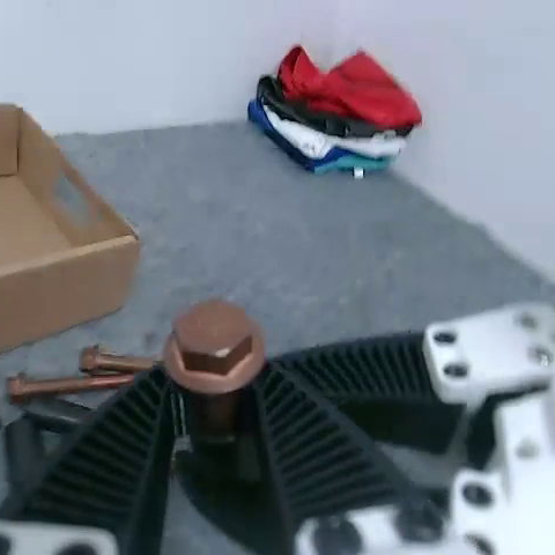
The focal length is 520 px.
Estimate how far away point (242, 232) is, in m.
0.50
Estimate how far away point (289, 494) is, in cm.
8.4
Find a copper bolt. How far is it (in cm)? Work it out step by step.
Position in the image: (97, 363)
Edges: (80, 359), (154, 359)
Apparent span = 154 − 80 = 74 px
Physical span ≈ 4.8 cm
Depth = focal length × physical span / apparent span = 520 × 4.8 / 74 = 33.7 cm
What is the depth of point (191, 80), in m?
0.62
